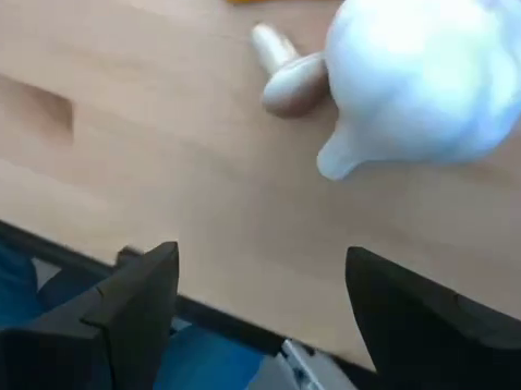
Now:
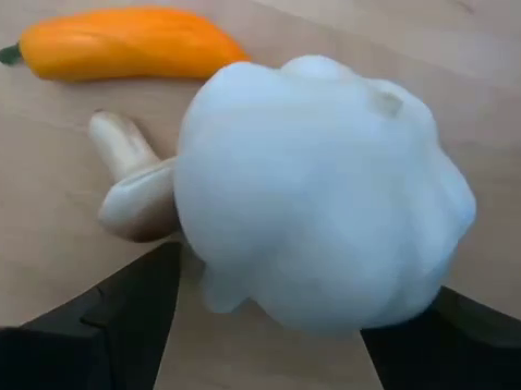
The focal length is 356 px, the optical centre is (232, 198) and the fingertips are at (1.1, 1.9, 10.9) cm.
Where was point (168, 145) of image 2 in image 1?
[310, 48]
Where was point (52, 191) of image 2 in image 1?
[221, 89]
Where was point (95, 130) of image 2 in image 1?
[256, 36]
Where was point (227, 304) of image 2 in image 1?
[342, 165]
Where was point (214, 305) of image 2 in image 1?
[330, 170]
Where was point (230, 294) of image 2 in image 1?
[347, 151]
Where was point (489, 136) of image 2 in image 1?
out of view
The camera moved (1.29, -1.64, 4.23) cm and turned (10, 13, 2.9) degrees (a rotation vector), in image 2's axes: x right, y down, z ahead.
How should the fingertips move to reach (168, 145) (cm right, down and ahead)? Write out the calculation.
Same point in image 1: (310, 48)
Lens distortion: small
With the camera's turn undone = (310, 48) rotated by (-10, -13, -2.9) degrees = (220, 118)
Disparity in x = 220 - 168 = 52 px
Pixels from centre = 220 - 232 = -12 px
Depth = (focal length · move right - pixels from centre · move ahead) / disparity = (356 · 1.29 - (-12) · 4.23) / 52 = (459.24 - (-50.76)) / 52 = 510 / 52 = 9.8 cm
Right of the camera = (x - centre x) · depth / focal length = (168 - 232) · 9.8 / 356 = -1.8 cm
Down from the camera = (y - centre y) · depth / focal length = (145 - 198) · 9.8 / 356 = -1.5 cm
From the fingertips = (right, down, depth) - fingertips = (-1.8, -1.5, 9.8) - (1.1, 1.9, 10.9) = (-2.9, -3.4, -1.1) cm
Is that point where the fingertips would close? no
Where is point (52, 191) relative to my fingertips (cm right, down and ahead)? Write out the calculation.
Same point in image 1: (221, 89)
Lens distortion: small
With the camera's turn undone = (221, 89) rotated by (-10, -13, -2.9) degrees = (136, 155)
Disparity in x = 136 - 52 = 84 px
Pixels from centre = 136 - 232 = -96 px
Depth = (focal length · move right - pixels from centre · move ahead) / disparity = (356 · 1.29 - (-96) · 4.23) / 84 = (459.24 - (-406.08)) / 84 = 865.32 / 84 = 10.3 cm
Right of the camera = (x - centre x) · depth / focal length = (52 - 232) · 10.3 / 356 = -5.2 cm
Down from the camera = (y - centre y) · depth / focal length = (191 - 198) · 10.3 / 356 = -0.2 cm
From the fingertips = (right, down, depth) - fingertips = (-5.2, -0.2, 10.3) - (1.1, 1.9, 10.9) = (-6.3, -2.1, -0.6) cm
Is that point where the fingertips would close? no
